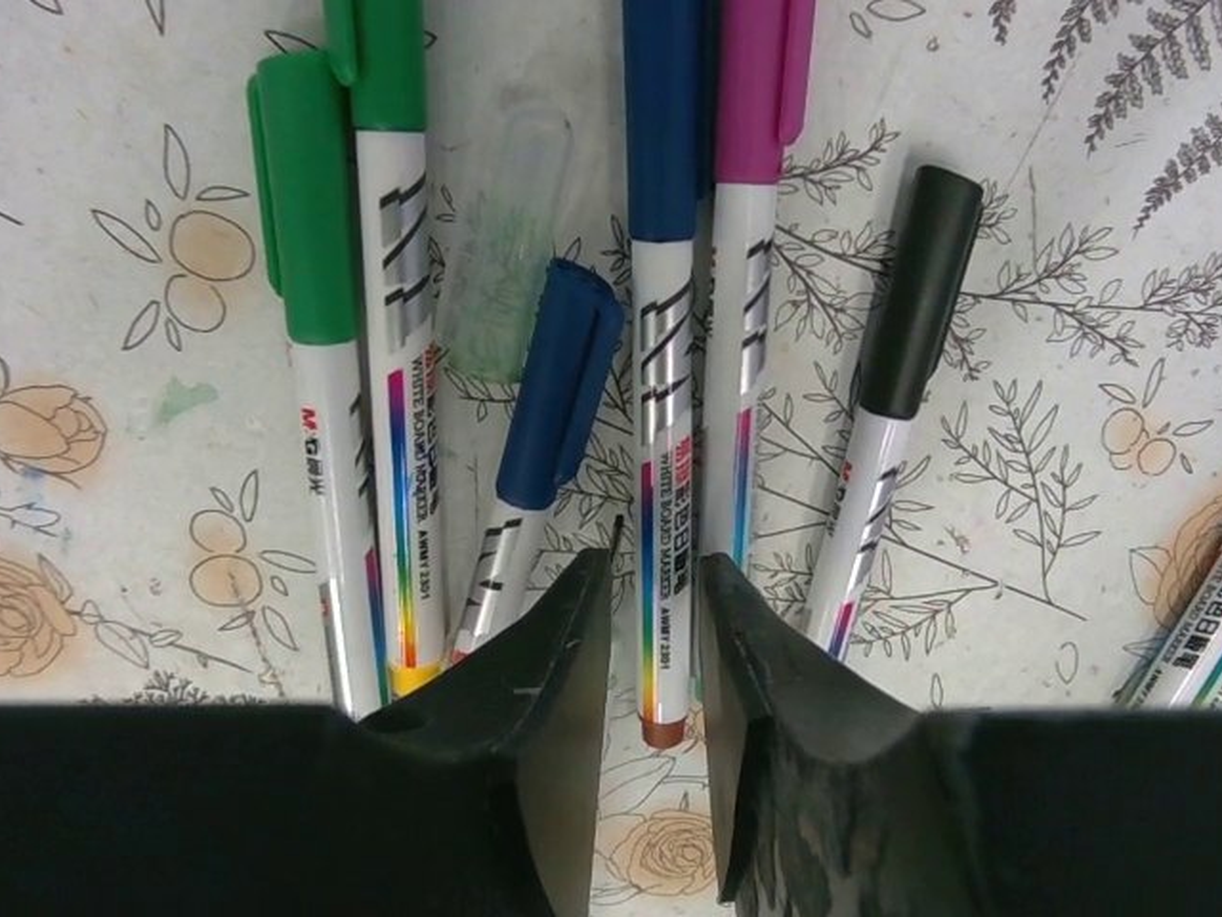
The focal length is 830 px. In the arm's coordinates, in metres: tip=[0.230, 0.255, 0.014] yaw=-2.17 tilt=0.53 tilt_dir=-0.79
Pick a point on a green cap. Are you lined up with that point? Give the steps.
Green cap: at (294, 94)
Going straight down, the gripper lands at: (654, 566)
Gap right in the image ~ -0.051 m
Gap up in the image ~ 0.078 m
Image right, in the arm's axes = (cos(yaw), sin(yaw)) = (cos(-2.17), sin(-2.17)) = (-0.564, -0.826)
Image up, in the arm's axes = (-sin(yaw), cos(yaw)) = (0.826, -0.564)
Move = gap right * image right + gap up * image up = -0.051 * (-0.564, -0.826) + 0.078 * (0.826, -0.564) = (0.093, -0.002) m
Target = tip + move = (0.230, 0.255) + (0.093, -0.002) = (0.323, 0.253) m
Distance to move = sqrt(0.093**2 + (-0.002)**2) = 0.093 m
Lined up (within 0.02 m)? 0.093 >= 0.02, so no
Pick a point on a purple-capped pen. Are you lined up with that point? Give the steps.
Purple-capped pen: at (778, 100)
Going straight down, the gripper lands at: (654, 566)
Gap right in the image ~ 0.019 m
Gap up in the image ~ 0.077 m
Image right, in the arm's axes = (cos(yaw), sin(yaw)) = (cos(-2.17), sin(-2.17)) = (-0.564, -0.826)
Image up, in the arm's axes = (-sin(yaw), cos(yaw)) = (0.826, -0.564)
Move = gap right * image right + gap up * image up = 0.019 * (-0.564, -0.826) + 0.077 * (0.826, -0.564) = (0.053, -0.059) m
Target = tip + move = (0.230, 0.255) + (0.053, -0.059) = (0.283, 0.196) m
Distance to move = sqrt(0.053**2 + (-0.059)**2) = 0.079 m
Lined up (within 0.02 m)? 0.079 >= 0.02, so no
